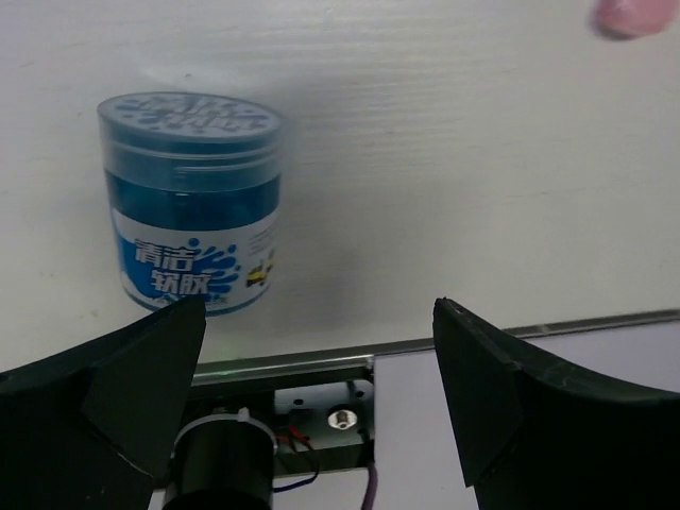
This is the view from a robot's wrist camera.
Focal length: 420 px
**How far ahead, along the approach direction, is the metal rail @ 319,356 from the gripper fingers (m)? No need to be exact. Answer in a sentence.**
Depth-wise, along the approach, the metal rail @ 319,356 lies in front of the fingers by 0.04 m.

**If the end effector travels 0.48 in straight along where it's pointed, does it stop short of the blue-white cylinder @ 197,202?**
yes

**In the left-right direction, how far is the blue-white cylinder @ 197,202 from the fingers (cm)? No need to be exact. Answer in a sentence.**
Compared with the fingertips, the blue-white cylinder @ 197,202 sits off to the side by 4 cm left.

